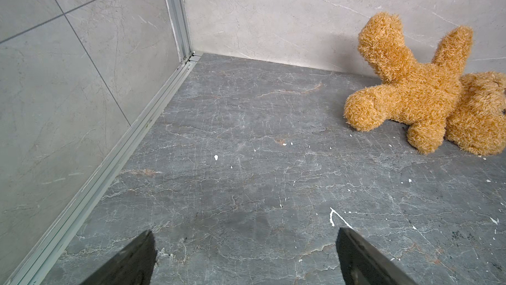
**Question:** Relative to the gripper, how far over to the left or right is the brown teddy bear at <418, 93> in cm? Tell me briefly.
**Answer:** 31.3 centimetres to the right or so.

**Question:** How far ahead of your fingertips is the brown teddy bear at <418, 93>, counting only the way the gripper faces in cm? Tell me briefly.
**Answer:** Close to 27.7 centimetres.

